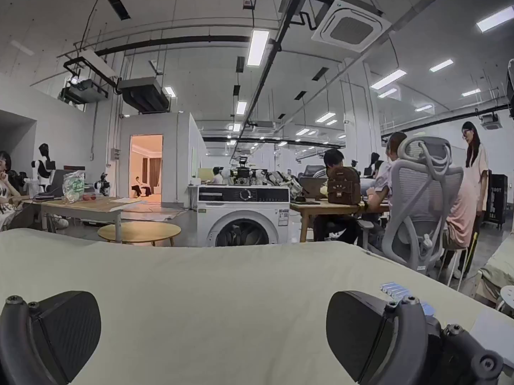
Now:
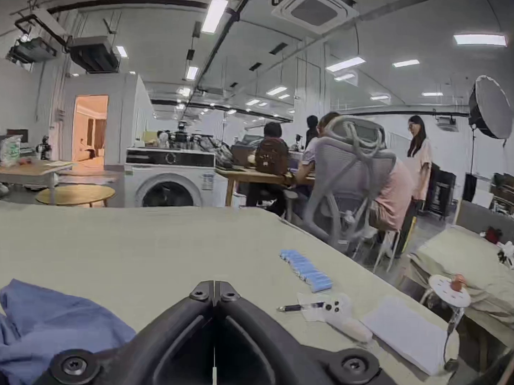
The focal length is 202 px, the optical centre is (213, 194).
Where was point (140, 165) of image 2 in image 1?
[213, 203]
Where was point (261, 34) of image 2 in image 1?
[303, 61]
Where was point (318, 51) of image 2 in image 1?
[359, 70]
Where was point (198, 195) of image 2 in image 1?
[274, 231]
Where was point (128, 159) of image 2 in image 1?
[201, 197]
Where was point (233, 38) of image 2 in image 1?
[276, 69]
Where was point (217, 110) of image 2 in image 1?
[267, 143]
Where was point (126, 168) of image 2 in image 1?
[196, 206]
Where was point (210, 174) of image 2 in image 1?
[285, 209]
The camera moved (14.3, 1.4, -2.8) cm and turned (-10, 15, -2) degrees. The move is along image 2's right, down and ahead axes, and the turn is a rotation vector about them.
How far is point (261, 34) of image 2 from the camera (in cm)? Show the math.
Same point in image 1: (303, 61)
Lens distortion: too large to triangulate
Depth by eye ≈ 525.8 cm
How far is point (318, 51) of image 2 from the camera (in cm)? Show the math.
Same point in image 1: (359, 70)
Lens distortion: too large to triangulate
Depth by eye ≈ 513.0 cm
